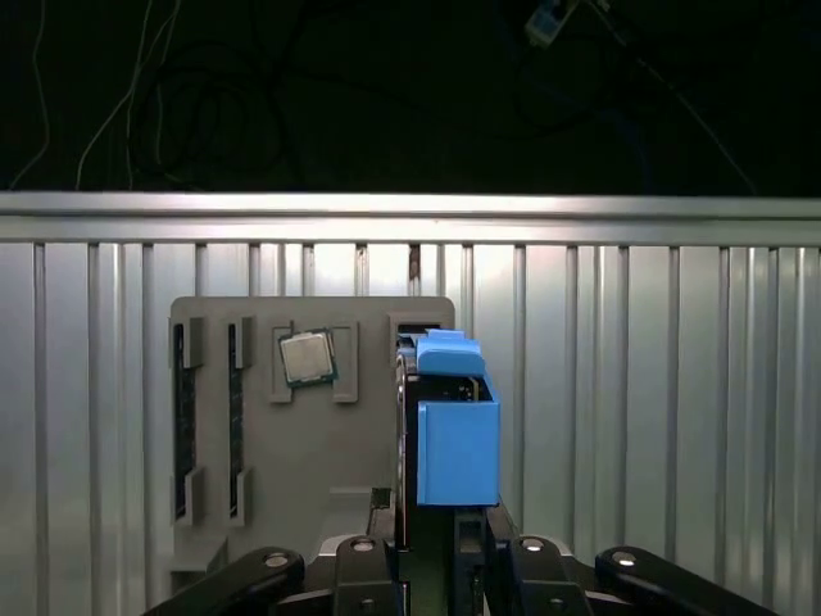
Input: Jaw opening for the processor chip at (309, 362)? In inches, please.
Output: 1.4 inches
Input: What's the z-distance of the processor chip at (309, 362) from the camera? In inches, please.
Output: 14.2 inches
